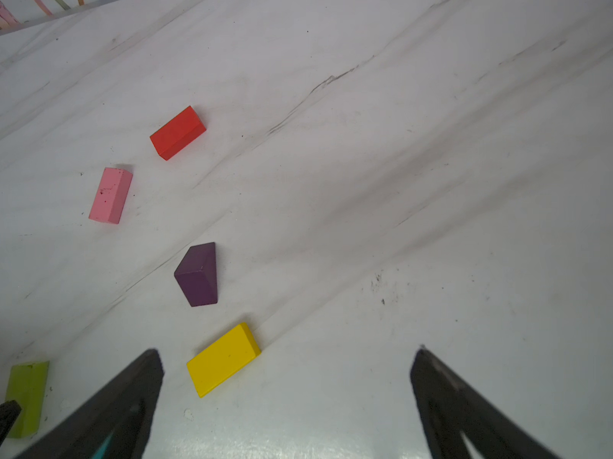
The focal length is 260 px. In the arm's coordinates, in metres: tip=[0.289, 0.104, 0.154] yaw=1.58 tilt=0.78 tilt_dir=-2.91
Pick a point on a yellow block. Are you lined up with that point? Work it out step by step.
Yellow block: pixel (222, 360)
Spot straight below the gripper: (317, 325)
Gap right in the picture ~ -0.082 m
Gap up in the picture ~ -0.026 m
Picture right, in the arm's axes = (cos(yaw), sin(yaw)) = (cos(1.58), sin(1.58)) = (-0.009, 1.000)
Picture up, in the arm's axes = (-sin(yaw), cos(yaw)) = (-1.000, -0.009)
Move = gap right * picture right + gap up * picture up = -0.082 * (-0.009, 1.000) + (-0.026) * (-1.000, -0.009) = (0.027, -0.082) m
Goal = tip + move = (0.289, 0.104) + (0.027, -0.082) = (0.316, 0.022) m
Length of the move = sqrt(0.027**2 + (-0.082)**2) = 0.086 m
Lined up (within 0.02 m)? 0.086 >= 0.02, so no
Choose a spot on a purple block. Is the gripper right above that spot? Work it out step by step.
Purple block: pixel (196, 274)
Spot straight below the gripper: (317, 325)
Gap right in the picture ~ -0.105 m
Gap up in the picture ~ 0.042 m
Picture right, in the arm's axes = (cos(yaw), sin(yaw)) = (cos(1.58), sin(1.58)) = (-0.009, 1.000)
Picture up, in the arm's axes = (-sin(yaw), cos(yaw)) = (-1.000, -0.009)
Move = gap right * picture right + gap up * picture up = -0.105 * (-0.009, 1.000) + 0.042 * (-1.000, -0.009) = (-0.041, -0.105) m
Goal = tip + move = (0.289, 0.104) + (-0.041, -0.105) = (0.248, -0.001) m
Length of the move = sqrt((-0.041)**2 + (-0.105)**2) = 0.113 m
Lined up (within 0.02 m)? 0.113 >= 0.02, so no
